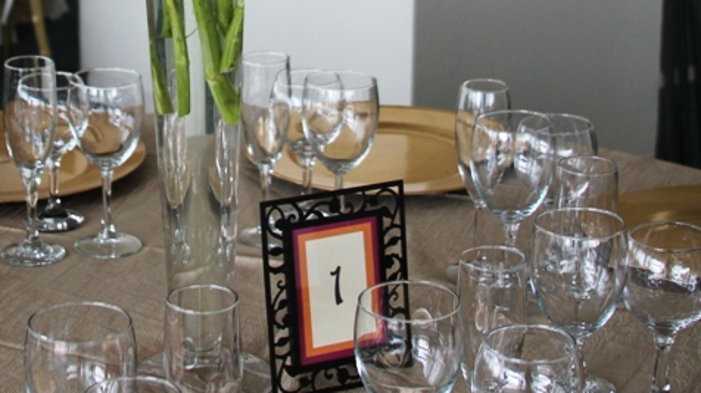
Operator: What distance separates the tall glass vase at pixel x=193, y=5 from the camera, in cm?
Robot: About 190.6 centimetres
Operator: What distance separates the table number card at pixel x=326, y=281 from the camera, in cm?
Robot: About 194.1 centimetres
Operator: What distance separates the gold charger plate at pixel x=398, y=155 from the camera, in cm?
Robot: About 247.4 centimetres
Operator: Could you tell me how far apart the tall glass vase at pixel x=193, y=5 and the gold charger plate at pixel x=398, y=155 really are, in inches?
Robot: About 25.3 inches
